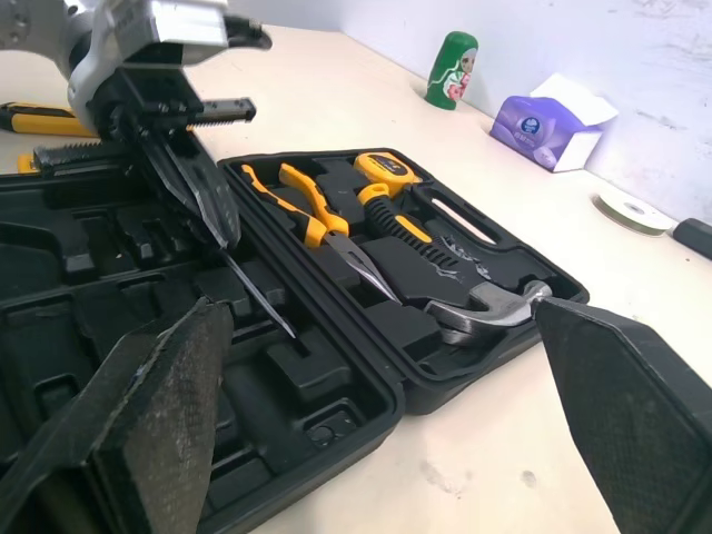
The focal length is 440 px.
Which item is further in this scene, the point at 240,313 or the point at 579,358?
the point at 240,313

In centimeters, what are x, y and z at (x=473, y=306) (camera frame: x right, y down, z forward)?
(7.3, 2.4, 27.4)

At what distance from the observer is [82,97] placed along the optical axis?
232 mm

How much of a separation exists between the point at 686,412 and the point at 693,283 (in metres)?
0.490

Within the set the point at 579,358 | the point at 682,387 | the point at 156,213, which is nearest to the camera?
the point at 682,387

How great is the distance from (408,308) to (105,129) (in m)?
0.199

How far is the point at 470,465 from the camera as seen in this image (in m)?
0.208

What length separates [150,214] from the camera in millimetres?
260

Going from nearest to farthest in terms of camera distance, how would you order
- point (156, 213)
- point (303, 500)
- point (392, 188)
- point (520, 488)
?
point (303, 500)
point (520, 488)
point (156, 213)
point (392, 188)

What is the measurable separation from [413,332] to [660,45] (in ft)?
1.942

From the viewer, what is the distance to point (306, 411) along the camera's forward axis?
19.5 centimetres

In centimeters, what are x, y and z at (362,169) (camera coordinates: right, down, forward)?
(0.4, -8.3, 36.9)

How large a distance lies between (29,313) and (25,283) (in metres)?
0.019

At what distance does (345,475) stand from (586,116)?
24.16 inches

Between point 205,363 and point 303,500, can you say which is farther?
point 303,500

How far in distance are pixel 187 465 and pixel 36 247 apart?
0.217 meters

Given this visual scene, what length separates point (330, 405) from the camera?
201mm

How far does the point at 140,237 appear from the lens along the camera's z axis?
24.3 cm

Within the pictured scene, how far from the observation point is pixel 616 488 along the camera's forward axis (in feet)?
0.234

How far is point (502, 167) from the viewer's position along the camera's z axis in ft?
1.844

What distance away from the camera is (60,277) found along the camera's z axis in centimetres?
22.0

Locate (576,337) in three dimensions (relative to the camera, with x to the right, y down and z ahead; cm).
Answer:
(4.2, 1.3, 8.2)

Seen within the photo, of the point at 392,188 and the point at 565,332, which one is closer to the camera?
the point at 565,332
